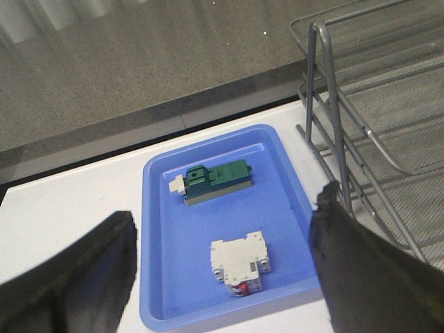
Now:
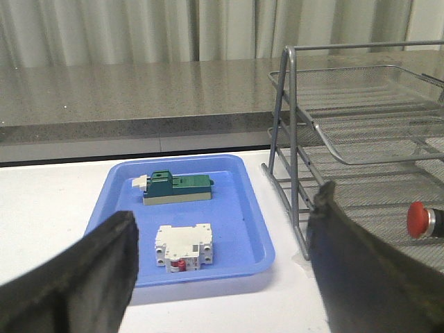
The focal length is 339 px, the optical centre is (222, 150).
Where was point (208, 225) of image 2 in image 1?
[259, 233]
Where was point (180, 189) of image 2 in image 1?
[219, 184]
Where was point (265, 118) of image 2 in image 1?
[290, 70]
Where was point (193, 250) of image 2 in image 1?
[252, 269]
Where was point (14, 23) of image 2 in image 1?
out of view
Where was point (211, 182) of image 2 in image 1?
[249, 168]
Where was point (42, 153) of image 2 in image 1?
[70, 157]
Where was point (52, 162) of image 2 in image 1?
[82, 163]
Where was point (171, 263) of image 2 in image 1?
[233, 287]
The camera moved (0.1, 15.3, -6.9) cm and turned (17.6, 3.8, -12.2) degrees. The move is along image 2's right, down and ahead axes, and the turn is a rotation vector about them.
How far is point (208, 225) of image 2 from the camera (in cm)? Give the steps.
Match in image 1: (259, 233)
Lens distortion: small
With the camera's turn undone = (259, 233) rotated by (-17.6, -3.8, 12.2) degrees = (207, 360)
Parallax in y = 360 - 225 = 135 px
Pixels from centre = 360 - 150 = 210 px
Depth = (focal length * move down - pixels from centre * move ahead) / parallax = (339 * 15.3 - 210 * (-6.9)) / 135 = (5186.7 - (-1449)) / 135 = 6635.7 / 135 = 49.2 cm
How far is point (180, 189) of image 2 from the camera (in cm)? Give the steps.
Match in image 1: (219, 184)
Lens distortion: small
With the camera's turn undone = (219, 184) rotated by (-17.6, -3.8, 12.2) degrees = (176, 292)
Parallax in y = 292 - 189 = 103 px
Pixels from centre = 292 - 150 = 142 px
Depth = (focal length * move down - pixels from centre * move ahead) / parallax = (339 * 15.3 - 142 * (-6.9)) / 103 = (5186.7 - (-979.8)) / 103 = 6166.5 / 103 = 59.9 cm
